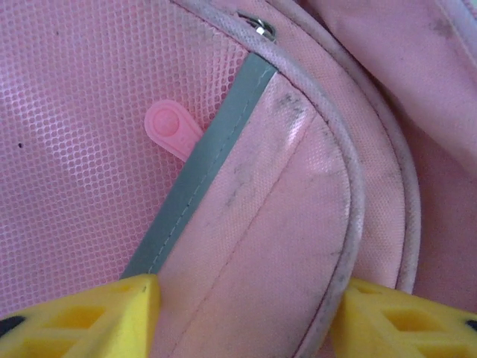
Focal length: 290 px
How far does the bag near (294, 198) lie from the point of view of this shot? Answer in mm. ~83 millimetres
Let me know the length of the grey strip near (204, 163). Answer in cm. ~7.2 centimetres
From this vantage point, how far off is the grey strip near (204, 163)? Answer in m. ~0.082 metres
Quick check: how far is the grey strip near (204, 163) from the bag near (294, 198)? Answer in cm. ~2.7 centimetres
